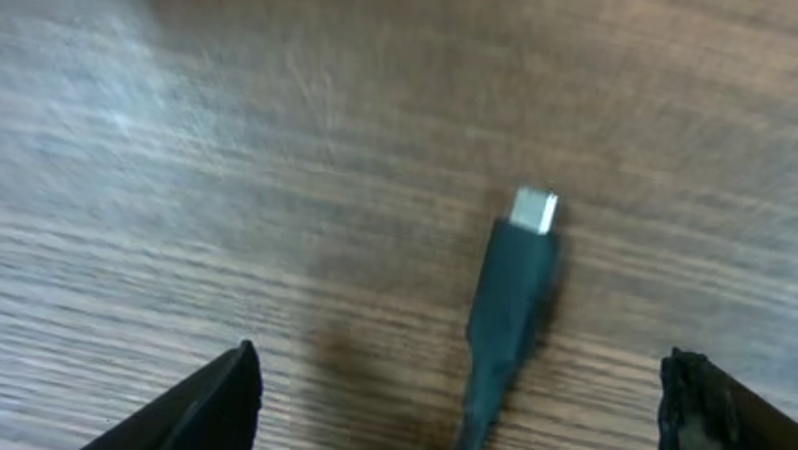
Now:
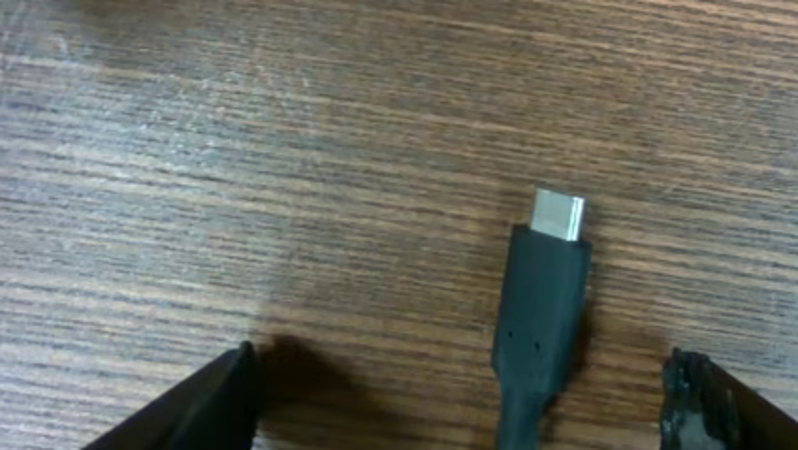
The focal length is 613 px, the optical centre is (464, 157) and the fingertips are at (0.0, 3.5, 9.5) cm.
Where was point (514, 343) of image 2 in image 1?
[487, 320]
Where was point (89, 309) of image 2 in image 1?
[112, 260]
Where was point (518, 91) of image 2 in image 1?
[510, 105]
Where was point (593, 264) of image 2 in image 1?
[559, 258]
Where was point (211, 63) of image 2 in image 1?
[249, 56]
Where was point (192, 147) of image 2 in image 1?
[224, 126]
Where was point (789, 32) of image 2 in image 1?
[737, 78]
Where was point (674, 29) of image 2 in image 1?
[643, 66]
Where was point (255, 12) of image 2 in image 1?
[292, 18]
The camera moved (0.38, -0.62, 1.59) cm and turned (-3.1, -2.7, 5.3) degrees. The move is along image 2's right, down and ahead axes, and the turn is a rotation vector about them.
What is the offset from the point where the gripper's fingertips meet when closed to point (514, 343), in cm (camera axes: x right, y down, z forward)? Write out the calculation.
Same point in image 1: (487, 320)
Lens distortion: small
With the camera's turn undone = (487, 320) rotated by (3.1, 2.7, -5.3) degrees = (529, 281)
Disparity in y = 281 - 343 = -62 px
Pixels from centre = 281 - 157 = 124 px
Depth = (focal length · move down - pixels from centre · move ahead) / disparity = (613 · (-0.62) - 124 · 1.59) / (-62) = (-380.06 - 197.16) / (-62) = -577.22 / (-62) = 9.3 cm
Right of the camera = (x - centre x) · depth / focal length = (514 - 464) · 9.3 / 613 = 0.8 cm
Down from the camera = (y - centre y) · depth / focal length = (343 - 157) · 9.3 / 613 = 2.8 cm
From the fingertips = (right, down, depth) - fingertips = (0.8, 2.8, 9.3) - (0.0, 3.5, 9.5) = (0.8, -0.7, -0.2) cm
Between the fingers? yes
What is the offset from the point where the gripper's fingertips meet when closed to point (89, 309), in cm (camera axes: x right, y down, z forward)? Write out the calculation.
Same point in image 1: (112, 260)
Lens distortion: small
With the camera's turn undone = (112, 260) rotated by (3.1, 2.7, -5.3) degrees = (161, 254)
Disparity in x = 161 - 89 = 72 px
Pixels from centre = 161 - 464 = -303 px
Depth = (focal length · move right - pixels from centre · move ahead) / disparity = (613 · 0.38 - (-303) · 1.59) / 72 = (232.94 - (-481.77)) / 72 = 714.71 / 72 = 9.9 cm
Right of the camera = (x - centre x) · depth / focal length = (89 - 464) · 9.9 / 613 = -6.1 cm
Down from the camera = (y - centre y) · depth / focal length = (309 - 157) · 9.9 / 613 = 2.5 cm
From the fingertips = (right, down, depth) - fingertips = (-6.1, 2.5, 9.9) - (0.0, 3.5, 9.5) = (-6.1, -1.0, 0.4) cm
Between the fingers? no
